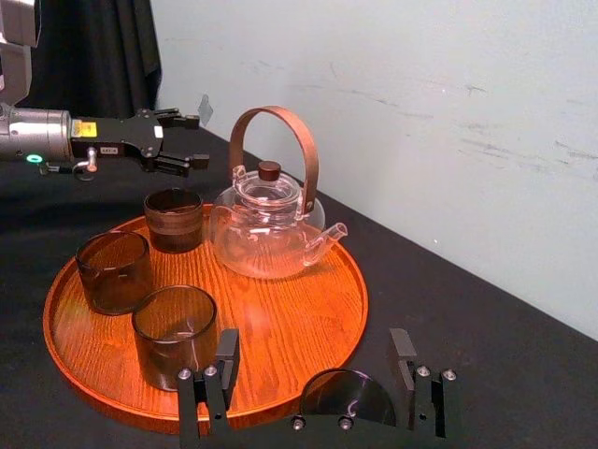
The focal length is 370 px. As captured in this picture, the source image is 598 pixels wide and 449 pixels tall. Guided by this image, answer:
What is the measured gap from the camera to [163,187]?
2.050 feet

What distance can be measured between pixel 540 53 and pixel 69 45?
1094mm

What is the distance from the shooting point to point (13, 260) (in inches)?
16.77

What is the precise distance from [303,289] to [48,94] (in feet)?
3.183

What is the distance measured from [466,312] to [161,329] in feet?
1.075

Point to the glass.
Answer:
(348, 398)

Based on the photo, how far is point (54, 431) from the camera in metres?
0.267

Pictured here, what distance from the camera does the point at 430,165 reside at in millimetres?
504

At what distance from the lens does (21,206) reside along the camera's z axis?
1.743 ft

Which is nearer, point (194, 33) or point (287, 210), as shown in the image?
point (287, 210)

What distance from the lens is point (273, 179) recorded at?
1.364 feet

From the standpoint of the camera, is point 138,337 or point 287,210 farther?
point 287,210

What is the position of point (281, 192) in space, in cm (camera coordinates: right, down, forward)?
(-2.2, -4.3, 41.7)

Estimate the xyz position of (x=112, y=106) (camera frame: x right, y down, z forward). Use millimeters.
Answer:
(-534, -351, 1035)

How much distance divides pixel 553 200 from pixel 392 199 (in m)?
0.214

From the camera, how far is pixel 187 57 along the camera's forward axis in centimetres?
90.1

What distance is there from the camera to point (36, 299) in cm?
37.7
